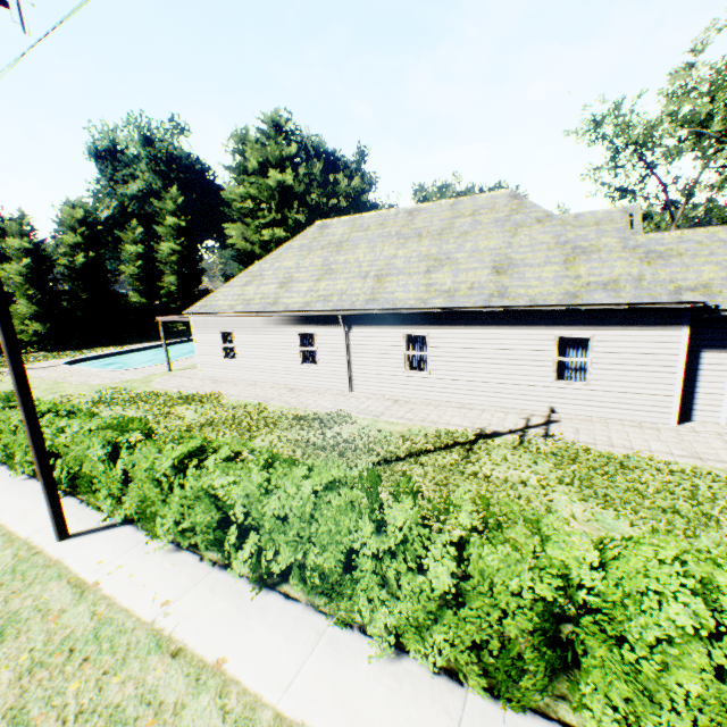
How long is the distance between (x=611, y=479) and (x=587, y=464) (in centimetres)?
68

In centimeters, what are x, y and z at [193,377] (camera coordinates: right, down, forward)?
(-916, 77, 1961)

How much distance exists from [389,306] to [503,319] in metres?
4.01

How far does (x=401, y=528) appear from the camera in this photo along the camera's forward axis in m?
6.65

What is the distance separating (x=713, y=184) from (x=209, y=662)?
33840 mm

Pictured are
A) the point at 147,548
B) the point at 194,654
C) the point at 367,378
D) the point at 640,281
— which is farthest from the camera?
the point at 367,378

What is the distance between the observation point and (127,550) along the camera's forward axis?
6387 millimetres

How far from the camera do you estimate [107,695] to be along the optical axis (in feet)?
13.3

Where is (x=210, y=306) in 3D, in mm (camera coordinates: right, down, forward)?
(-7750, -2910, 18438)

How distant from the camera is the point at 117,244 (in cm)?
4912

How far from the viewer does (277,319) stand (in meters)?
16.4

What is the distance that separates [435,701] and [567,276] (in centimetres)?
1114

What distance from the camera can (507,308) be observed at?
11.5 meters

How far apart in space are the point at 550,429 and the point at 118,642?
10.4m

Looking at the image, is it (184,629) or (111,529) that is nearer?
(184,629)

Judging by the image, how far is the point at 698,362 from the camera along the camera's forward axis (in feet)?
33.0

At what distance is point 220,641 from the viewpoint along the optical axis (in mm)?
4617

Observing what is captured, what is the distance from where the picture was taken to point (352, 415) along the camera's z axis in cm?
1254

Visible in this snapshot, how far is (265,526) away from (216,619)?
1.29 metres

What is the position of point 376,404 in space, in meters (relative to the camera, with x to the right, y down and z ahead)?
(0.48, 1.53, 13.44)

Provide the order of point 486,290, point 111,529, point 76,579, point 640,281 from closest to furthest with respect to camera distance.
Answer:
point 76,579 < point 111,529 < point 640,281 < point 486,290

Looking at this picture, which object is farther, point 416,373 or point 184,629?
point 416,373

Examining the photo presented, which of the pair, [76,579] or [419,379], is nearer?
[76,579]
